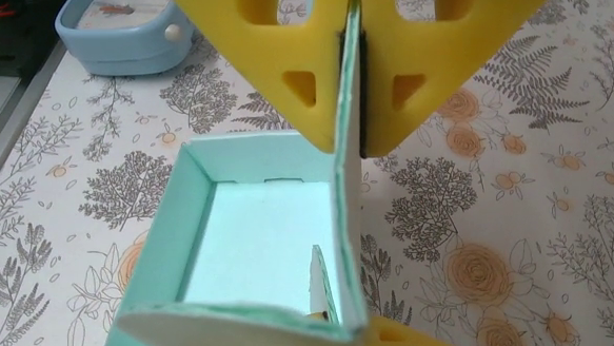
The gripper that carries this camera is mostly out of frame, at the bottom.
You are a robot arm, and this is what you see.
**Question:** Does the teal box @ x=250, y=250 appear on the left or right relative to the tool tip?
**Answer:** left

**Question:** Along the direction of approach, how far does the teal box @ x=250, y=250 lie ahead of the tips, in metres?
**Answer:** 0.131

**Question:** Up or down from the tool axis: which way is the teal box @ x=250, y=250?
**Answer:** down

